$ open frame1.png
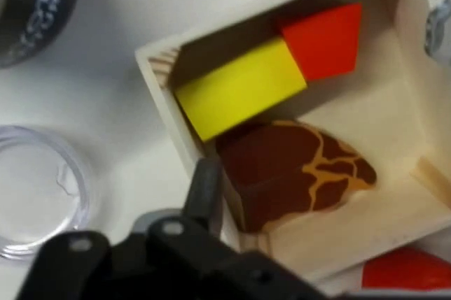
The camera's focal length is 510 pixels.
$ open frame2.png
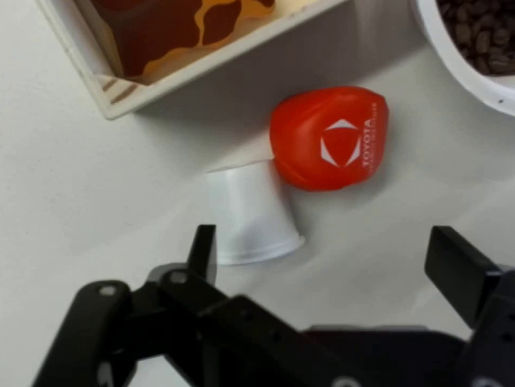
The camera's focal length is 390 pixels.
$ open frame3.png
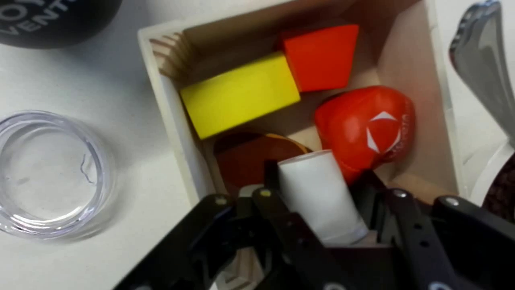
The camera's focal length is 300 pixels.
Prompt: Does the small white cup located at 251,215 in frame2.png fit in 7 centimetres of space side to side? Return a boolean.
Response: True

